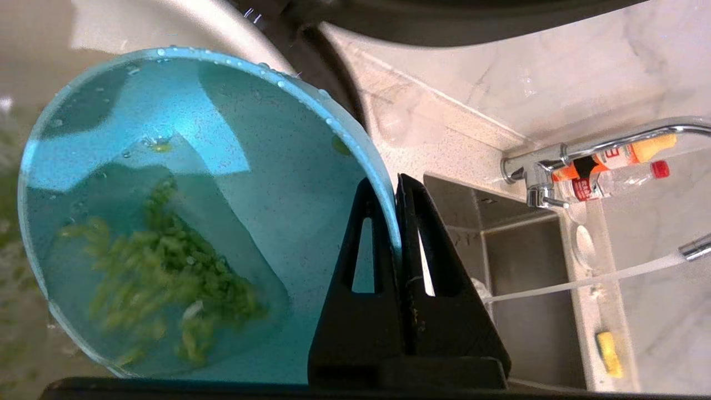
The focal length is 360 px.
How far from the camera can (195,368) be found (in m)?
0.141

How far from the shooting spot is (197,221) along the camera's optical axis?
155mm

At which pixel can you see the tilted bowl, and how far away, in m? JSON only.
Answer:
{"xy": [234, 167], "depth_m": 0.154}

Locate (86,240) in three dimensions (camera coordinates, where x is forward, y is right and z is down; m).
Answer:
(0.134, -0.103, 0.015)

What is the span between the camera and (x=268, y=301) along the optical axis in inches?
6.23

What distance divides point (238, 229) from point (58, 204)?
0.065m

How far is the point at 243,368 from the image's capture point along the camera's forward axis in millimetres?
144

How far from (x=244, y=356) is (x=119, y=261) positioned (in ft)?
0.205

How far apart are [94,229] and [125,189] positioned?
19 mm

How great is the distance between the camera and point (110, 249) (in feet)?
0.455

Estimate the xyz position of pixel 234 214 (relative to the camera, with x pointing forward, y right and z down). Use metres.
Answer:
(0.162, -0.056, 0.006)

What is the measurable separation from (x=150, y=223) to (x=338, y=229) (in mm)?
78

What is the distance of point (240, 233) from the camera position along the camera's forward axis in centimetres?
16.2

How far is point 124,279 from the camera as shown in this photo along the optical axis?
0.458 ft

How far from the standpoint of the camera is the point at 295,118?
5.23 inches
